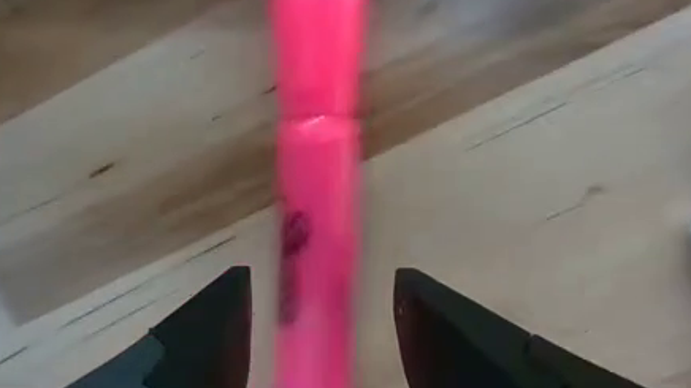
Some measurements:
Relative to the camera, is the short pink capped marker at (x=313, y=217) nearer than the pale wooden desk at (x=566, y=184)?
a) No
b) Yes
b) Yes
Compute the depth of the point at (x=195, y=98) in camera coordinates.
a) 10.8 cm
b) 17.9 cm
a) 10.8 cm
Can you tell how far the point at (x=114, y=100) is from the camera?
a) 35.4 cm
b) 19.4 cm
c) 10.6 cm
c) 10.6 cm
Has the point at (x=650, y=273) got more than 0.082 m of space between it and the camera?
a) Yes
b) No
a) Yes
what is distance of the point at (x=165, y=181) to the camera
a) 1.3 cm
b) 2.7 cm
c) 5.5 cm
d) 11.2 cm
d) 11.2 cm
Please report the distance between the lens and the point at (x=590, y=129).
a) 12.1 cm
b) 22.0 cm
a) 12.1 cm
